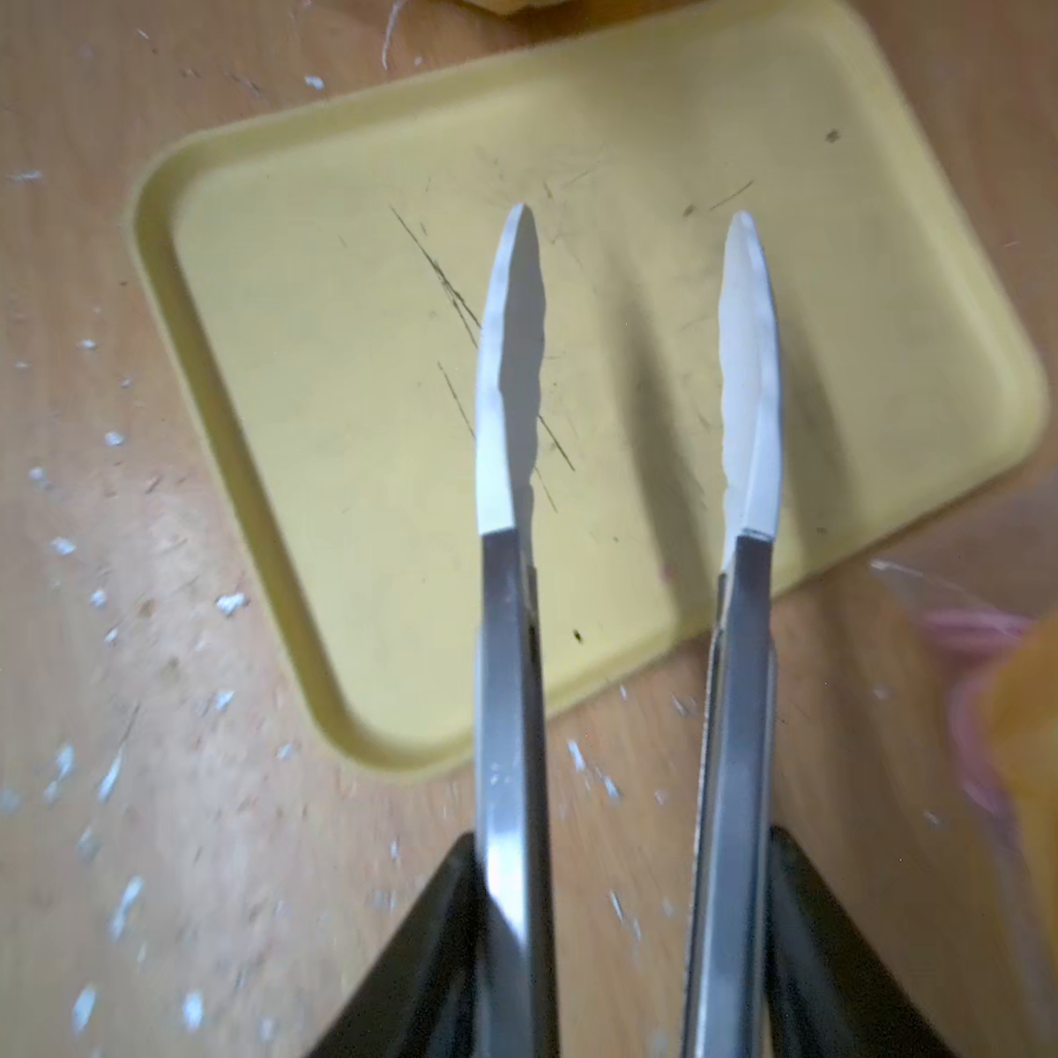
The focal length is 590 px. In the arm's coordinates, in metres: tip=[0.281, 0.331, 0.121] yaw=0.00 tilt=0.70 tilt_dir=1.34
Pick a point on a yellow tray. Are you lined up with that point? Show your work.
Yellow tray: pixel (318, 222)
Going straight down, the gripper lands at: (549, 754)
Offset right in the picture ~ -0.090 m
Offset up in the picture ~ 0.176 m
Picture right, in the arm's axes = (cos(yaw), sin(yaw)) = (cos(0.00), sin(0.00)) = (1.000, 0.000)
Picture up, in the arm's axes = (-sin(yaw), cos(yaw)) = (0.000, 1.000)
Move = offset right * picture right + offset up * picture up = -0.090 * (1.000, 0.000) + 0.176 * (0.000, 1.000) = (-0.090, 0.176) m
Target = tip + move = (0.281, 0.331) + (-0.090, 0.176) = (0.191, 0.507) m
Distance to move = sqrt((-0.090)**2 + 0.176**2) = 0.198 m
Lined up (within 0.02 m)? 0.198 >= 0.02, so no
